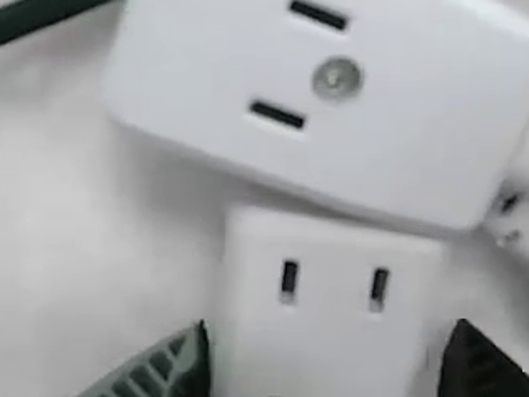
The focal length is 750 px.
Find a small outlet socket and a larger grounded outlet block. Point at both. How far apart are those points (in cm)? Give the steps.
Small outlet socket: at (317, 296), depth ≈ 10.2 cm
Larger grounded outlet block: at (332, 80), depth ≈ 8.8 cm
Gap in the image plane ≈ 2.7 cm
Depth gap = 10.2 − 8.8 = 1.4 cm
Total distance = √(gap in the image plane² + depth gap²) = √(2.7² + 1.4²) = 3.0 cm
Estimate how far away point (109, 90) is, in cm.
8.6
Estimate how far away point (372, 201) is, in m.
0.09
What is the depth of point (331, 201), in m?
0.09
